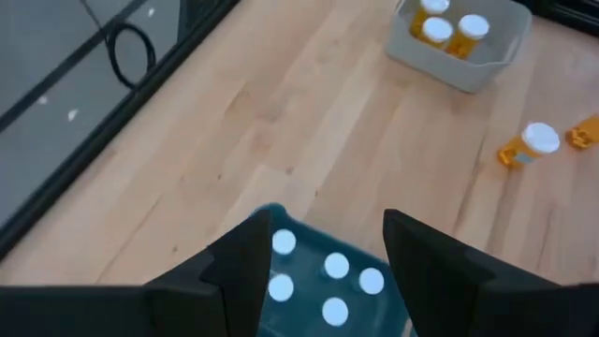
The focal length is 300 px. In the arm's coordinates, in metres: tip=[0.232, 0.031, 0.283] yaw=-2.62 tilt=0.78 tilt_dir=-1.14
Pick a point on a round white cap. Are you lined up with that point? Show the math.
Round white cap: pixel (335, 313)
Spot straight below the gripper: (293, 279)
Offset right in the picture ≈ 0.043 m
Offset up in the picture ≈ -0.034 m
Picture right, in the arm's axes = (cos(yaw), sin(yaw)) = (cos(-2.62), sin(-2.62)) = (-0.867, -0.498)
Picture up, in the arm's axes = (-sin(yaw), cos(yaw)) = (0.498, -0.867)
Move = offset right · picture right + offset up · picture up = 0.043 · (-0.867, -0.498) + (-0.034) · (0.498, -0.867) = (-0.054, 0.008) m
Goal = tip + move = (0.232, 0.031) + (-0.054, 0.008) = (0.178, 0.039) m
Length of the move = √((-0.054)² + 0.008²) = 0.055 m
Lined up (within 0.02 m)? 0.055 ≥ 0.02, so no
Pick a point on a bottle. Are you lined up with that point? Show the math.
Bottle: pixel (533, 144)
Spot straight below the gripper: (293, 279)
Offset right in the picture ≈ 0.317 m
Offset up in the picture ≈ 0.166 m
Picture right, in the arm's axes = (cos(yaw), sin(yaw)) = (cos(-2.62), sin(-2.62)) = (-0.867, -0.498)
Picture up, in the arm's axes = (-sin(yaw), cos(yaw)) = (0.498, -0.867)
Move = offset right · picture right + offset up · picture up = 0.317 · (-0.867, -0.498) + 0.166 · (0.498, -0.867) = (-0.192, -0.302) m
Goal = tip + move = (0.232, 0.031) + (-0.192, -0.302) = (0.040, -0.271) m
Length of the move = √((-0.192)² + (-0.302)²) = 0.358 m
Lined up (within 0.02 m)? 0.358 ≥ 0.02, so no
